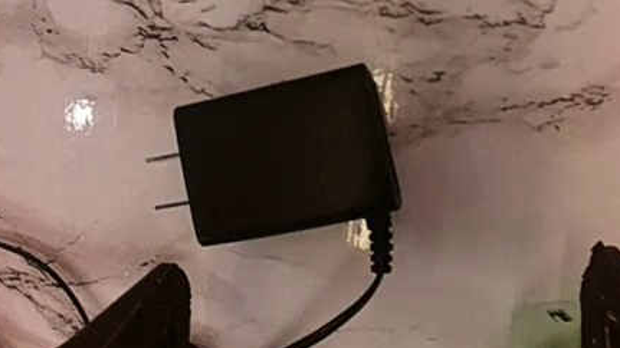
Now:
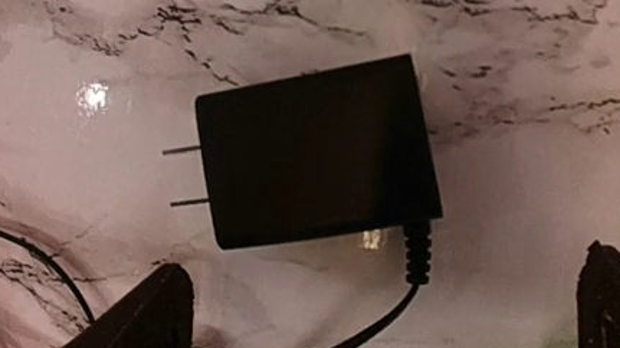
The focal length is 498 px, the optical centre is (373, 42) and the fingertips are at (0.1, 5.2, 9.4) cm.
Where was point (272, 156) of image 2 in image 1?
[243, 159]
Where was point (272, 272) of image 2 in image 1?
[250, 268]
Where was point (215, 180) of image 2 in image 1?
[193, 184]
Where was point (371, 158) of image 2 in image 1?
[333, 158]
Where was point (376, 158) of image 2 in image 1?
[337, 158]
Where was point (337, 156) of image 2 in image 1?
[302, 157]
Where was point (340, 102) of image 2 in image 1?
[302, 109]
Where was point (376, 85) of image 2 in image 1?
[336, 92]
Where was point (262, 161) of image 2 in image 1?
[235, 164]
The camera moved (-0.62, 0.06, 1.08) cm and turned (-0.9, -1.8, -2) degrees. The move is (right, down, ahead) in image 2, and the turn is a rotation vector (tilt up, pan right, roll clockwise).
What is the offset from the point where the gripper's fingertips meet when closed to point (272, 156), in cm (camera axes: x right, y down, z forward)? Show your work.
Match in image 1: (243, 159)
Lens distortion: too large to triangulate
Estimated depth ≈ 9.9 cm
Right of the camera = (x - centre x) * depth / focal length = (272 - 373) * 9.9 / 498 = -2.0 cm
Down from the camera = (y - centre y) * depth / focal length = (156 - 42) * 9.9 / 498 = 2.3 cm
Offset = (right, down, depth) - fingertips = (-2.0, 2.3, 9.9) - (0.1, 5.2, 9.4) = (-2.1, -2.9, 0.5) cm
Would the fingertips close on that exact spot? no
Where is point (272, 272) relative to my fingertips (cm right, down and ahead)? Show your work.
Match in image 1: (250, 268)
Lens distortion: too large to triangulate
Estimated depth ≈ 11.8 cm
Right of the camera ≈ -2.6 cm
Down from the camera ≈ 6.0 cm
Offset = (right, down, depth) - fingertips = (-2.6, 6.0, 11.8) - (0.1, 5.2, 9.4) = (-2.7, 0.8, 2.4) cm
Would the fingertips close on that exact spot? no
